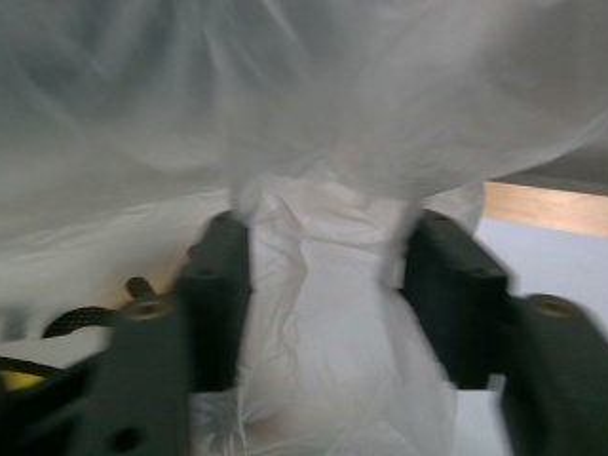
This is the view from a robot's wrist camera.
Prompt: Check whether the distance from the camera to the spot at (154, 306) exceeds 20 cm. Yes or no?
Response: No

